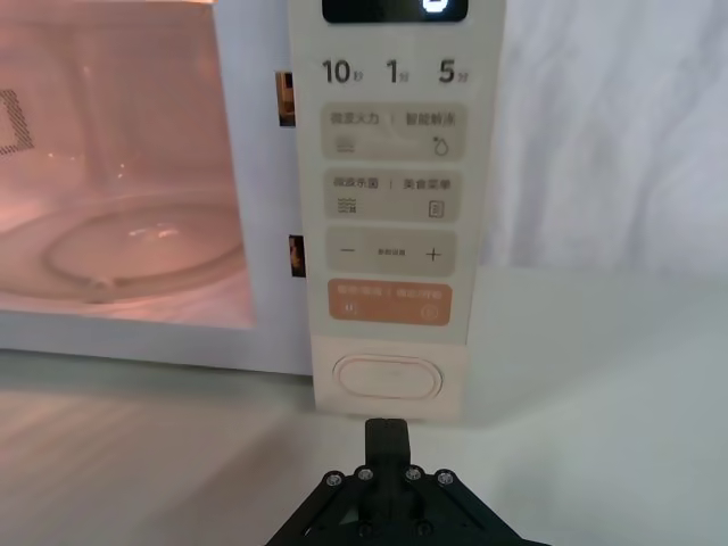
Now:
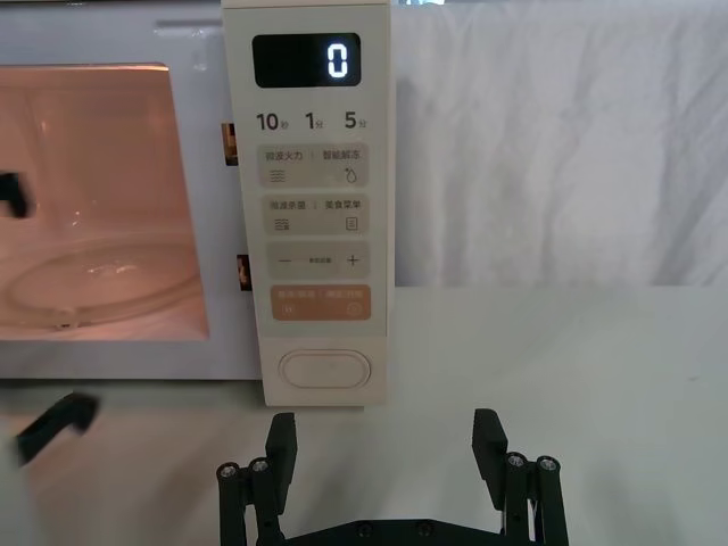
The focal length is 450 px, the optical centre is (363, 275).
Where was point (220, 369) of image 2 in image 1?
[265, 361]
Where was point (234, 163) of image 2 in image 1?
[290, 123]
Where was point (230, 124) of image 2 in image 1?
[287, 73]
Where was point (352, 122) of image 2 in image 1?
[448, 74]
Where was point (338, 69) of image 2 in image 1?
[435, 0]
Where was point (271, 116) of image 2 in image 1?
[341, 64]
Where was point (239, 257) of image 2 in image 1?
[291, 237]
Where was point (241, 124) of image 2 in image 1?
[301, 76]
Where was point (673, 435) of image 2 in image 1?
out of view
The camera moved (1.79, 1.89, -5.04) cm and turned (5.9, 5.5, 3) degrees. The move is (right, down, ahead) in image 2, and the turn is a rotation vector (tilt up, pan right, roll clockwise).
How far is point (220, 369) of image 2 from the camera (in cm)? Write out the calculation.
Same point in image 1: (265, 361)
Lens distortion: small
Without the rotation = (265, 361) rotated by (-5.9, -5.5, -3) degrees = (222, 420)
Parallax in y = 420 - 369 = 51 px
Pixels from centre = 420 - 275 = 145 px
Depth = (focal length × move down - pixels from centre × move ahead) / parallax = (450 × 1.89 - 145 × (-5.04)) / 51 = (850.5 - (-730.8)) / 51 = 1581.3 / 51 = 31.0 cm
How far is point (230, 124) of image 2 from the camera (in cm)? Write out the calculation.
Same point in image 1: (287, 73)
Lens distortion: small
Without the rotation = (287, 73) rotated by (-5.9, -5.5, -3) degrees = (236, 128)
Parallax in x = 236 - 230 = 6 px, too small to triangulate
Depth ≈ 23.0 cm
